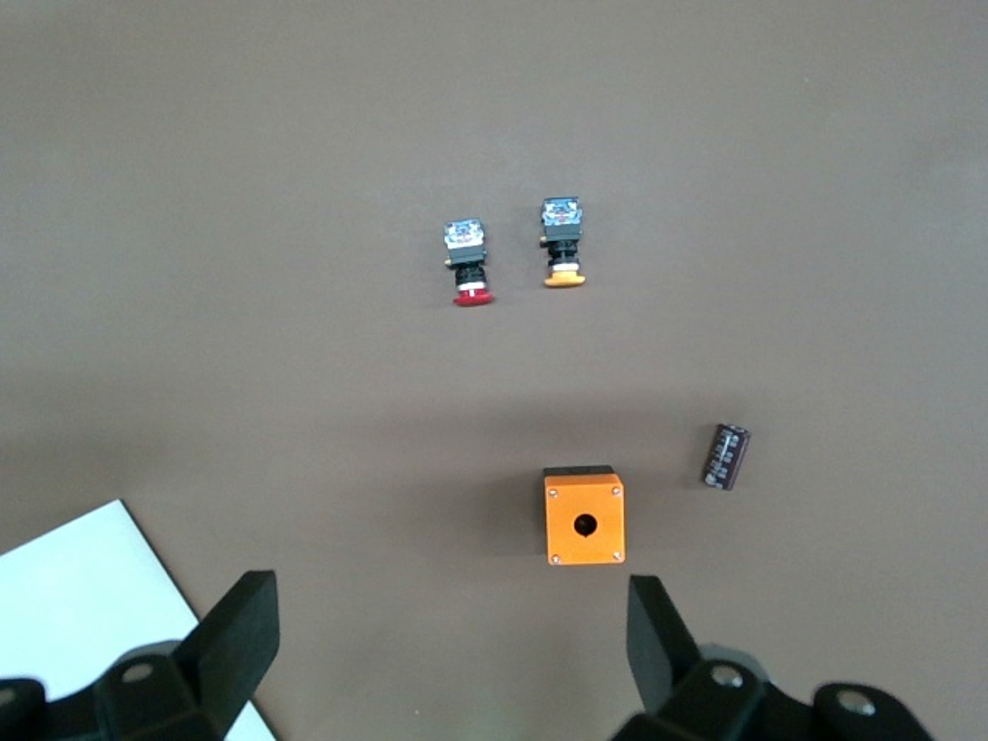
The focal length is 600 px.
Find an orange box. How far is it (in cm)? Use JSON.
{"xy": [584, 494], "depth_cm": 55.6}
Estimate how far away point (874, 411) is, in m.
0.599
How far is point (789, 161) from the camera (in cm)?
56.8
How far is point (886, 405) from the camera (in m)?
0.598
